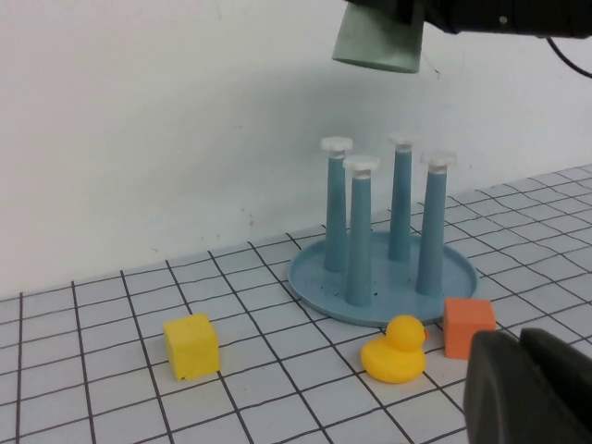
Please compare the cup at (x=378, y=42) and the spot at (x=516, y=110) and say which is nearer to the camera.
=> cup at (x=378, y=42)
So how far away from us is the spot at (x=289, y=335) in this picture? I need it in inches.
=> 19.1
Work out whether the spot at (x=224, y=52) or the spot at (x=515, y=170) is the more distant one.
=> spot at (x=515, y=170)
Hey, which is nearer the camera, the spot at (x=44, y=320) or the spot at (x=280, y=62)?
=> spot at (x=44, y=320)
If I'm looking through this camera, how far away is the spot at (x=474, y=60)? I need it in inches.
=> 27.8
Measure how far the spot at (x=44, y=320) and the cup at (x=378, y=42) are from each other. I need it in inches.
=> 14.7
